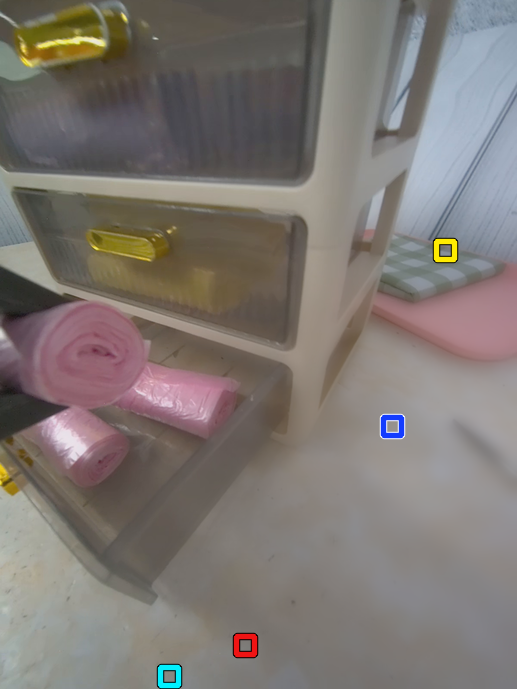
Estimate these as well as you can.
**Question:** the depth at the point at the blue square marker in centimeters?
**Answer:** 21 centimetres

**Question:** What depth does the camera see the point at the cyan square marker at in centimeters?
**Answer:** 11 centimetres

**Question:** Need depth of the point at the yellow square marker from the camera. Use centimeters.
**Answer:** 42 centimetres

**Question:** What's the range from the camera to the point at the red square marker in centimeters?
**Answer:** 12 centimetres

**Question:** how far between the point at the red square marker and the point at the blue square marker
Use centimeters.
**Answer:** 15 centimetres

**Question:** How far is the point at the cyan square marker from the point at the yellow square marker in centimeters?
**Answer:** 49 centimetres

